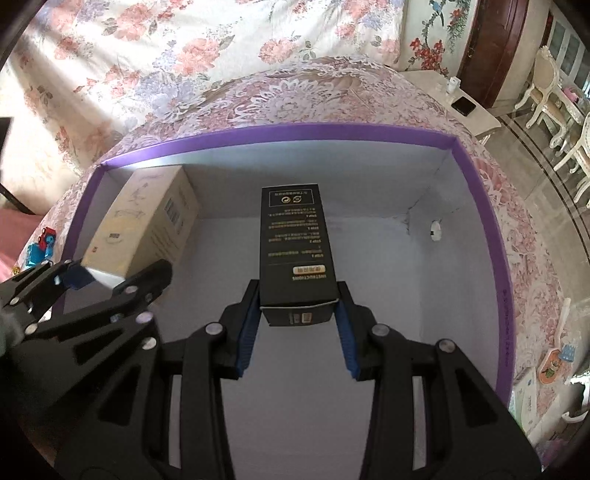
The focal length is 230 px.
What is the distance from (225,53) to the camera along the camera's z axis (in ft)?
1.503

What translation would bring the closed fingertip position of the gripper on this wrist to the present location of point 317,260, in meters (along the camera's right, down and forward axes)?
(0.009, -0.021, -0.014)

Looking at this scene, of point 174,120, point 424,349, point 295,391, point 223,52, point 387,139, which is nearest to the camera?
point 424,349

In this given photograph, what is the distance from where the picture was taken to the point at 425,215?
0.565ft

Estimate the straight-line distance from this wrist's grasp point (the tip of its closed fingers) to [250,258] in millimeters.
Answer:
93

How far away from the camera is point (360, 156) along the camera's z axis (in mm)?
141

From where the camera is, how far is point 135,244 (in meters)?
0.108

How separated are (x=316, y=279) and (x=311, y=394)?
12.5 cm

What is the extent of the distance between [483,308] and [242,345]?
12.7 centimetres

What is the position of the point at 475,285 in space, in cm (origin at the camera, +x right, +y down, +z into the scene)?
(10.6, 3.4, 10.3)

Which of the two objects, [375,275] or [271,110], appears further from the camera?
[271,110]

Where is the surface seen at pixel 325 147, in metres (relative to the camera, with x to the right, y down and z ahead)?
(0.017, -0.051, 0.136)

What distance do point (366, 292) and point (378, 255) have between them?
37 mm

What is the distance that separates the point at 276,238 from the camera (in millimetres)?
124

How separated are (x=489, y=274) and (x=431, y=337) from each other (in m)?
0.088

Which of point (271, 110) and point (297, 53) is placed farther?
point (297, 53)

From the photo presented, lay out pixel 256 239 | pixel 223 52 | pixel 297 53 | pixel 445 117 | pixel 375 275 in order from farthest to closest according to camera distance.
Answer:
pixel 297 53 → pixel 223 52 → pixel 445 117 → pixel 256 239 → pixel 375 275

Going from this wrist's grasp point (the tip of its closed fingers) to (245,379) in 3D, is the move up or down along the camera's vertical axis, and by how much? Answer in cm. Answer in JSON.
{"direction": "down", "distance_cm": 9.4}

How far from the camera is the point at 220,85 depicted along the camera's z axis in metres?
0.374

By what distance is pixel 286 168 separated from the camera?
0.156 m

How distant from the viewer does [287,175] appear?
164 millimetres

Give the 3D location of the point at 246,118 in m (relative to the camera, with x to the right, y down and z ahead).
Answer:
(-0.078, -0.168, 0.309)

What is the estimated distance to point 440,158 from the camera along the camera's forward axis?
5.16 inches

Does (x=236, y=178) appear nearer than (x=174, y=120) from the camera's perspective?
Yes

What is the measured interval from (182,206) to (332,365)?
0.582 feet

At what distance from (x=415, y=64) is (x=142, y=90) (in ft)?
3.673

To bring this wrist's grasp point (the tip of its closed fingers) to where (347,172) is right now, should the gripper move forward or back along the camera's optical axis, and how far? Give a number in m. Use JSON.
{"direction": "forward", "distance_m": 0.028}
